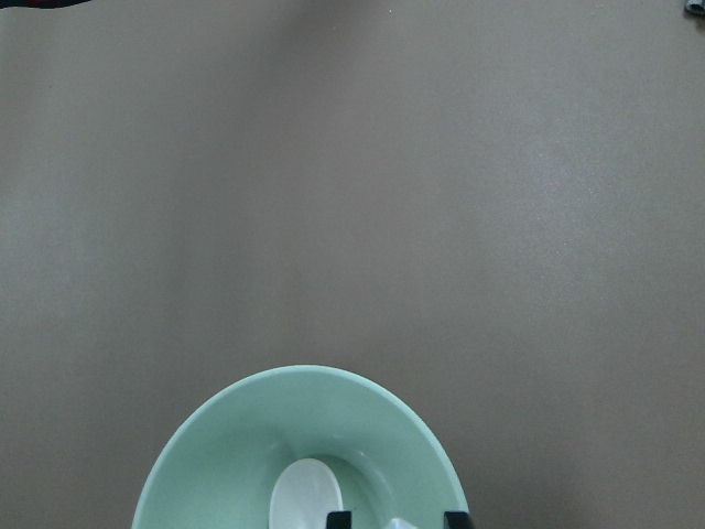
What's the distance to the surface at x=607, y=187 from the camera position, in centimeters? 28.8 centimeters.
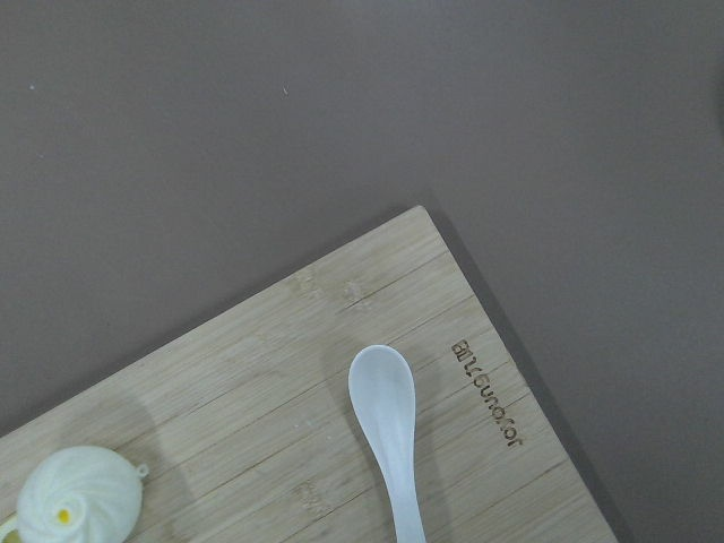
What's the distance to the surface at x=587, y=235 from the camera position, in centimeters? 34.1 centimeters.
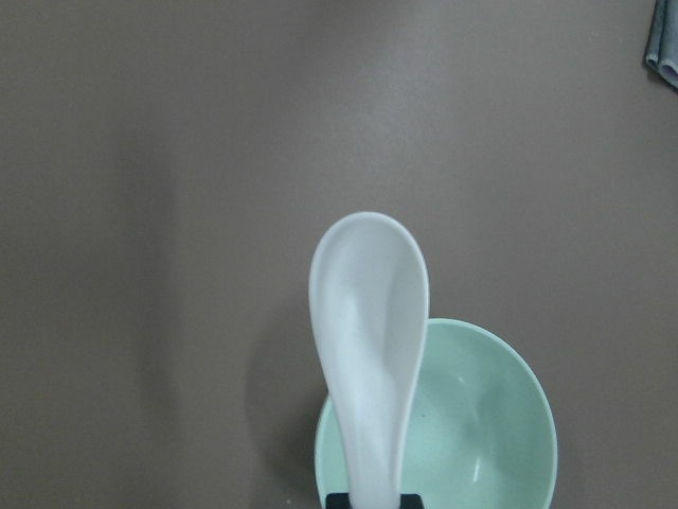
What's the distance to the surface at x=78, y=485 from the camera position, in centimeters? 24.9 centimeters.
